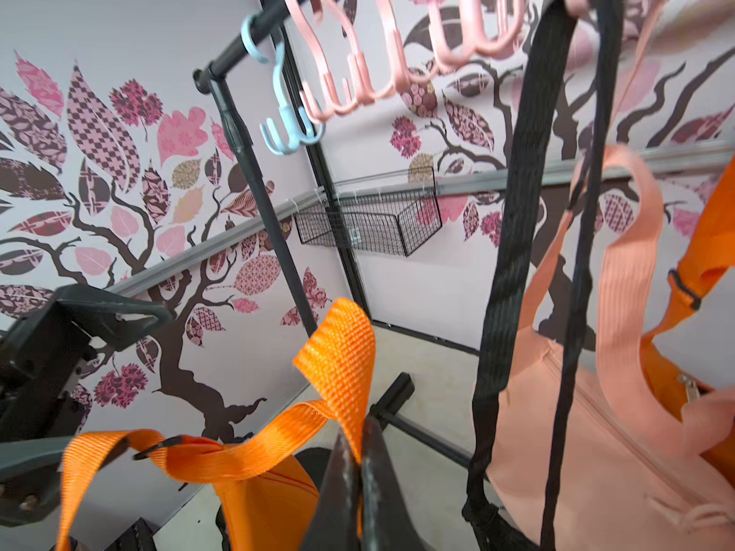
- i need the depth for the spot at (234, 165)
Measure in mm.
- Approximately 735 millimeters.
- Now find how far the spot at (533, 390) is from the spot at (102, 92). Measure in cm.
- Around 83.8 centimeters.
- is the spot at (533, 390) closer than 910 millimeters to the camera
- yes
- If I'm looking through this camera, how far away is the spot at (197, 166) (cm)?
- About 67.8 centimeters.
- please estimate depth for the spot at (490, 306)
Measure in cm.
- Approximately 24.0 centimeters.
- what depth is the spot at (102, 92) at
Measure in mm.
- The spot at (102, 92) sits about 550 millimeters away.
